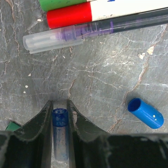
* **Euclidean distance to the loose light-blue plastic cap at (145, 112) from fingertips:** 77 mm
